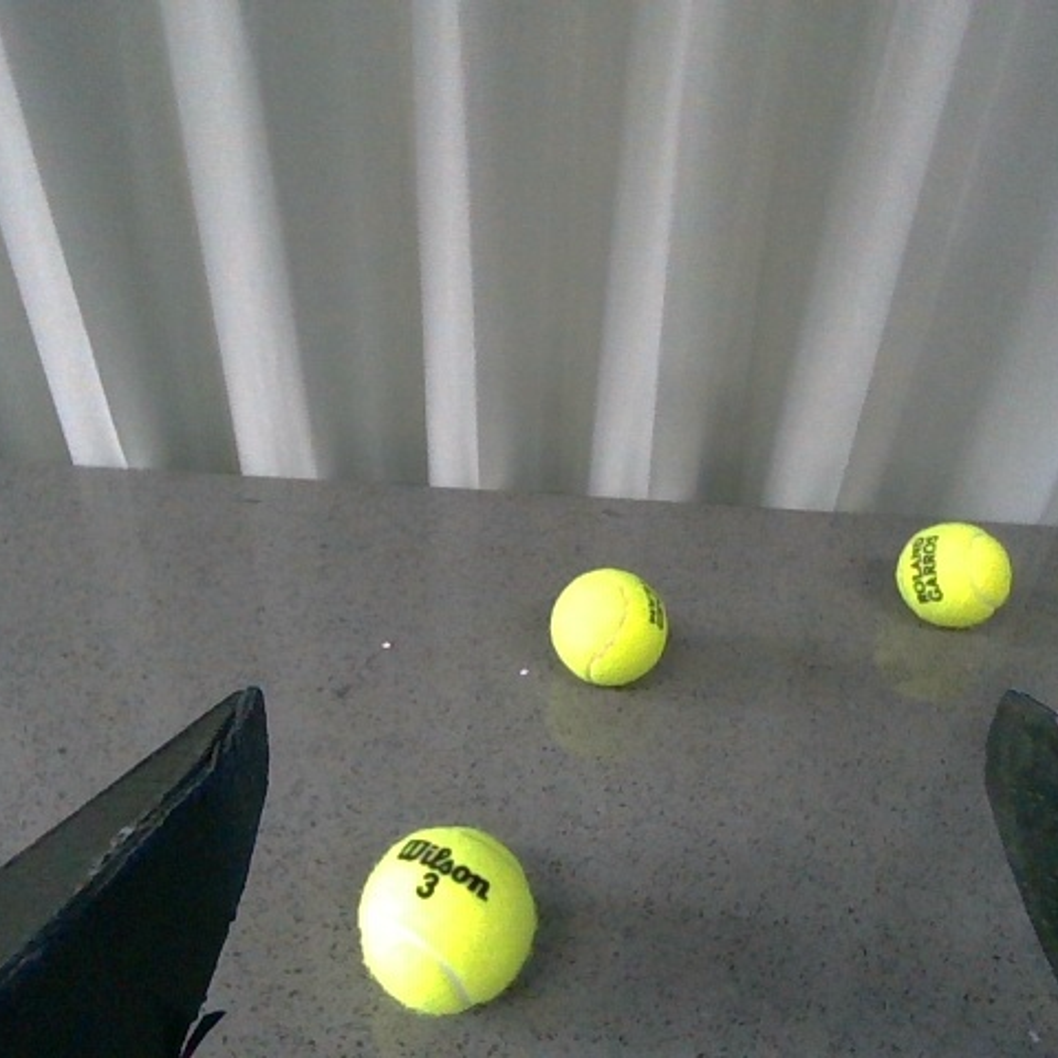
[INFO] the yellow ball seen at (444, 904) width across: 0.069 m
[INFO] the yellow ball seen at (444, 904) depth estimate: 0.325 m
